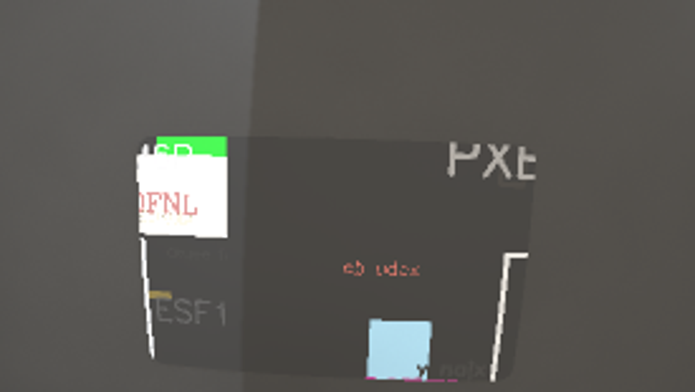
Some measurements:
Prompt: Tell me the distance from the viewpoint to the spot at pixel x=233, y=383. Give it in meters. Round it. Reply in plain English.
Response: Looks like 0.12 metres.

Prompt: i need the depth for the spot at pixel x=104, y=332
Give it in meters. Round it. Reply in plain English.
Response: About 0.12 metres from the camera.

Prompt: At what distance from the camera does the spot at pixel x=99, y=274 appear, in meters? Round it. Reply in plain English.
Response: Its depth is about 0.12 metres.

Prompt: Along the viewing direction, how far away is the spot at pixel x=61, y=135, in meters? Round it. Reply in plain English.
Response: It's roughly 0.12 metres from the lens.

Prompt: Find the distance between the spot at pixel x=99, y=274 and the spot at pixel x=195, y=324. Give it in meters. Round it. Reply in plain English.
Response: Roughly 0.03 metres.

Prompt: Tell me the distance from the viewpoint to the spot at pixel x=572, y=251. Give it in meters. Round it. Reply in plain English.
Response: 0.11 metres from the camera.

